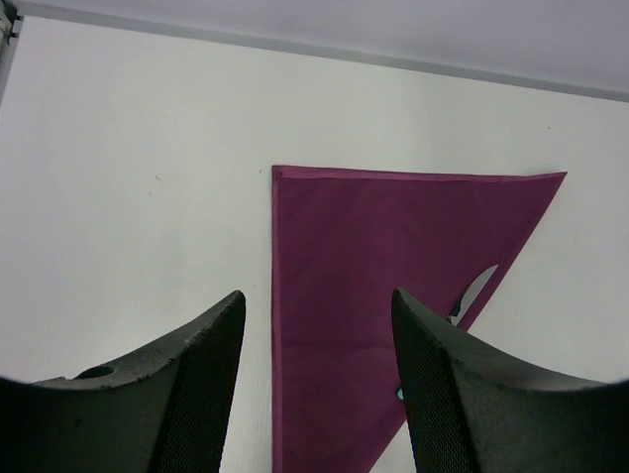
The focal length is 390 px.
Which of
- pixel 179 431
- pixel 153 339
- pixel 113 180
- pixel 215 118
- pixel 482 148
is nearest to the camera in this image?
pixel 179 431

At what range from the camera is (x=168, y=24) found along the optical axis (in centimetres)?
56.9

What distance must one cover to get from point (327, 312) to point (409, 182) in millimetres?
227

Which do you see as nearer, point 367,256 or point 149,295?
point 149,295

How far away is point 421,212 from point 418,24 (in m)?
0.288

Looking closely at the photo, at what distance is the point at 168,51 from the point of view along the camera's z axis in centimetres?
55.5

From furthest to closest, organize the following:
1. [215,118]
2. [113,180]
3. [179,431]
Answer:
[215,118] → [113,180] → [179,431]

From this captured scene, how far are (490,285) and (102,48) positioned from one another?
2.079 feet

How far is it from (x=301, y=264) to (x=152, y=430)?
432 millimetres

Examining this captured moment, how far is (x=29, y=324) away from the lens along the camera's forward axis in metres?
0.422

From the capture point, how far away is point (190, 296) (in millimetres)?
463

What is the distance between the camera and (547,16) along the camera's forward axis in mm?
569

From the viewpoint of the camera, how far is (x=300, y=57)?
597 mm

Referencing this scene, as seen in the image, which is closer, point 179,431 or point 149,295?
point 179,431

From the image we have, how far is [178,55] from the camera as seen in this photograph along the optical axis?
1.827 feet

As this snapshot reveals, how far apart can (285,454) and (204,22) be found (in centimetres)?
59.2

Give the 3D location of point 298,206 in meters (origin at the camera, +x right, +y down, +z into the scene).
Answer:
(-0.021, -0.040, 0.521)

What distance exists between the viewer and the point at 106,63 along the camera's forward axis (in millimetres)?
530

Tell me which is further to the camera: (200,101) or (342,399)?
(200,101)

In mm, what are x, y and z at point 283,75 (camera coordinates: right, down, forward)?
(-46, -240, 581)

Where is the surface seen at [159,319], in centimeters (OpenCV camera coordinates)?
(-17.9, 9.6, 45.0)

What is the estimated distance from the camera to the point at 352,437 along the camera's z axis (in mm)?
450

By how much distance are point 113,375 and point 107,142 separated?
514mm
